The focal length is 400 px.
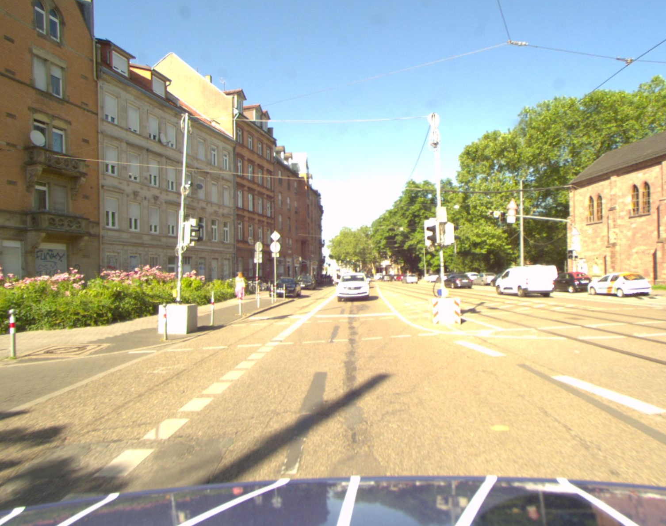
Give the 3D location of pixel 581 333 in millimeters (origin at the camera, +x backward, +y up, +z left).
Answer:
(-11014, -2007, -7125)

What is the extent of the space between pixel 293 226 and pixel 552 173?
33149mm

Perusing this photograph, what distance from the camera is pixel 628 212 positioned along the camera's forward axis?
30687mm

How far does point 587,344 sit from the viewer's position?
9.28m

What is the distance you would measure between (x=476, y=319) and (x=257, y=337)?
8577mm

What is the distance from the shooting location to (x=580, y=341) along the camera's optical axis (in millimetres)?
9623

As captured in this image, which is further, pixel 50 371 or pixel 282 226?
pixel 282 226

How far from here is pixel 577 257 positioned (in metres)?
36.1

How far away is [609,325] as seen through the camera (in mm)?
12310

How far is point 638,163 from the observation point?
2980 centimetres

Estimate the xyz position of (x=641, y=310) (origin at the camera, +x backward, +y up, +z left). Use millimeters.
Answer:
(-17857, -2200, -14406)

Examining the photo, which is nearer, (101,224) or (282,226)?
(101,224)

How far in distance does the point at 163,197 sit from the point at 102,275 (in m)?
7.88

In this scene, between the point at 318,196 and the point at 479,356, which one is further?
the point at 318,196

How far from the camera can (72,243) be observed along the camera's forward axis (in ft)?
80.1

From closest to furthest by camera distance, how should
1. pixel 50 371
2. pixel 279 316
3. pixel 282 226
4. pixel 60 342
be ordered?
pixel 50 371, pixel 60 342, pixel 279 316, pixel 282 226

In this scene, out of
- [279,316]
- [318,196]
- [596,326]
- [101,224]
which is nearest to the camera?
[596,326]

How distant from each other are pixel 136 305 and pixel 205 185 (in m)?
23.4

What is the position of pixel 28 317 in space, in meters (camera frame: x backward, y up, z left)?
(-11.40, -1.49, 8.21)

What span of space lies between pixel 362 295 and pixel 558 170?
121 ft

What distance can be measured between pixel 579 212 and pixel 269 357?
37457 mm

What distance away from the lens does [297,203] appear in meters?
57.7

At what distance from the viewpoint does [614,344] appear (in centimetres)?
925
